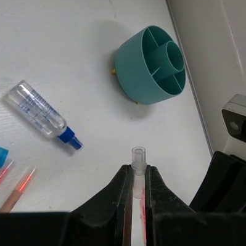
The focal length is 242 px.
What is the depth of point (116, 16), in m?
0.549
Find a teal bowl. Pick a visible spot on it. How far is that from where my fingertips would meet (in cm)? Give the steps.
Where the fingertips would meet: at (140, 170), depth ≈ 14.9 cm
Teal bowl: at (133, 72), depth ≈ 46.2 cm
Ahead = object depth − fingertip depth = 46.2 − 14.9 = 31.3 cm
Right of the fingertips ≈ -2.7 cm
Down from the fingertips ≈ -15.2 cm
Total distance = √(ahead² + right² + down²) = √(31.3² + (-2.7)² + (-15.2)²) = 34.9 cm
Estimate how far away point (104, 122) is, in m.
0.465
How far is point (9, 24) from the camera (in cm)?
35.7
